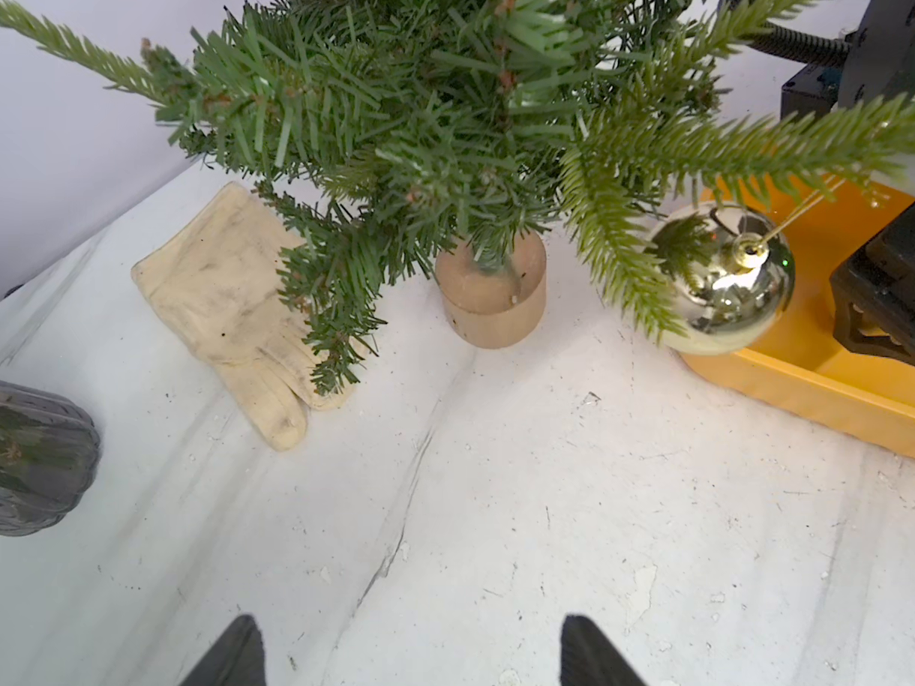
- Do you need to move left to be aligned with the beige glove? Return a boolean.
- true
- The yellow tray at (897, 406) sideways from the fingers: how far? Roughly is fine.
- right by 24 centimetres
- In the direction the fingers point, how far is the yellow tray ahead of the jaws? Roughly is fine.
- 15 centimetres
- How far does the hand have to reach forward to get level with the beige glove? Roughly is fine.
- 38 centimetres
